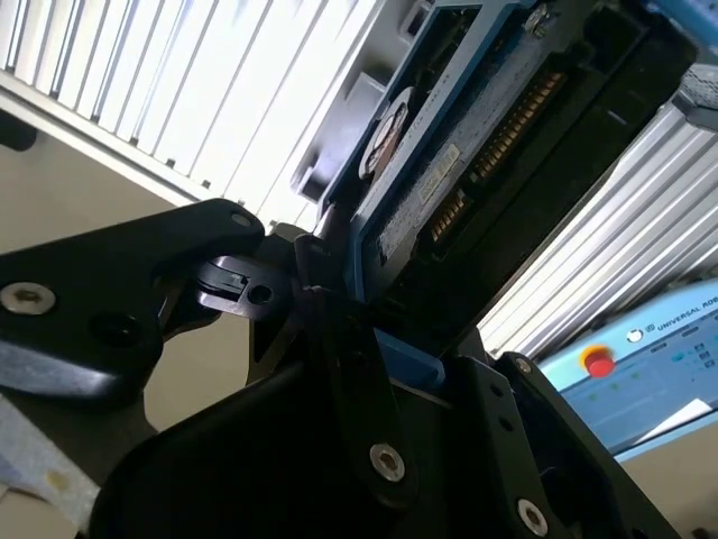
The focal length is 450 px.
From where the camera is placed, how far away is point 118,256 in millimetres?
81

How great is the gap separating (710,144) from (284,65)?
0.410 m

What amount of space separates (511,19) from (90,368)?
116mm

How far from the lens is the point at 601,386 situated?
536 mm

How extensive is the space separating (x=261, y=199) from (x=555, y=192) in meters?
0.405

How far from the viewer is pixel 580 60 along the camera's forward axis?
8.6 cm

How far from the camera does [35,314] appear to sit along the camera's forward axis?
0.064m

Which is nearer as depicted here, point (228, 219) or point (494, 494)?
point (494, 494)

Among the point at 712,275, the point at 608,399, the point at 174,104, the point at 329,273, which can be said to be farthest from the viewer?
the point at 608,399

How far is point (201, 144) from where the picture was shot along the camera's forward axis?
44.3 centimetres

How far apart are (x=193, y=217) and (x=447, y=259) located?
0.060 m

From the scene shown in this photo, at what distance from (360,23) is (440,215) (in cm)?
34.1

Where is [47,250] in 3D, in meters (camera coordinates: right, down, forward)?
(-0.053, -0.003, 0.075)

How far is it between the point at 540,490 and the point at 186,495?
0.194 ft

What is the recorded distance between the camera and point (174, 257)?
0.292ft

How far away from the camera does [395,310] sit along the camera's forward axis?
0.368ft

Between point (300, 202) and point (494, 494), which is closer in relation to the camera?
point (494, 494)

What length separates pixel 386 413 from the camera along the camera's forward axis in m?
0.077

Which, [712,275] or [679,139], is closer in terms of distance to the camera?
[679,139]

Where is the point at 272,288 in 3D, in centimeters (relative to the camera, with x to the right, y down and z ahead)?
(-2.1, 0.5, 11.0)

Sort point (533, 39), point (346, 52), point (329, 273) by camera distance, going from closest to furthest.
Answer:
point (533, 39)
point (329, 273)
point (346, 52)

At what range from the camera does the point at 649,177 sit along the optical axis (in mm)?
441

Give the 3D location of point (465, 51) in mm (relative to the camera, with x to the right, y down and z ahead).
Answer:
(29, -58, 120)
